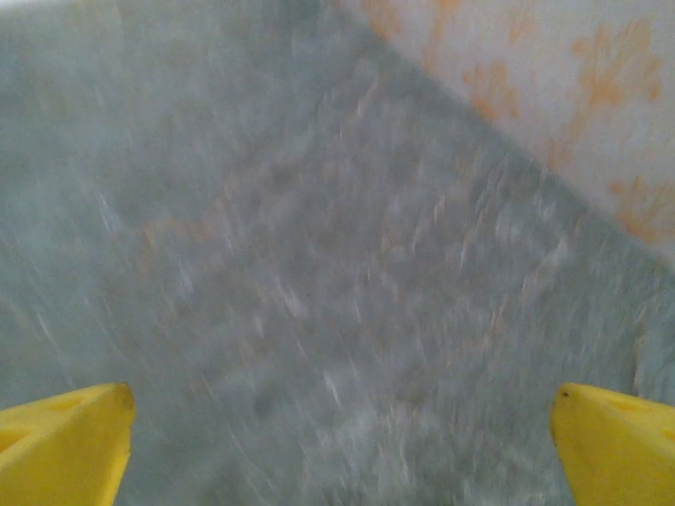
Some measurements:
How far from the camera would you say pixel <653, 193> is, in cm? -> approximately 22.6 cm
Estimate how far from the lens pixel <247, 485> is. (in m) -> approximately 0.146 m
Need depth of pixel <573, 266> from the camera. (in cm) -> approximately 20.2 cm
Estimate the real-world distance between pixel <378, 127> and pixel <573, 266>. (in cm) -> approximately 13.4 cm
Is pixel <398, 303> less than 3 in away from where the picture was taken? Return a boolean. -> false
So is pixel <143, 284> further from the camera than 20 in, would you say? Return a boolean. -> false
